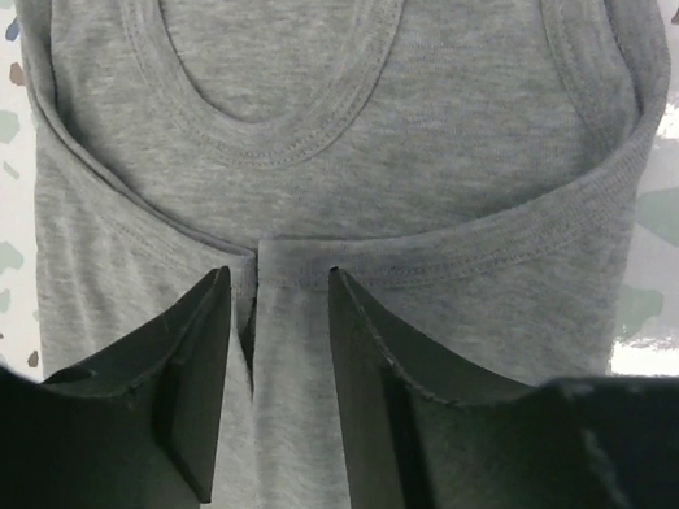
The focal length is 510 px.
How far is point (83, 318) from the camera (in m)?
0.218
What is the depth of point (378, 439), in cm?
7.5
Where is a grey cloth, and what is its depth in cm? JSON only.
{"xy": [407, 94], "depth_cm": 15.0}
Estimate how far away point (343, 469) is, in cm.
17.9
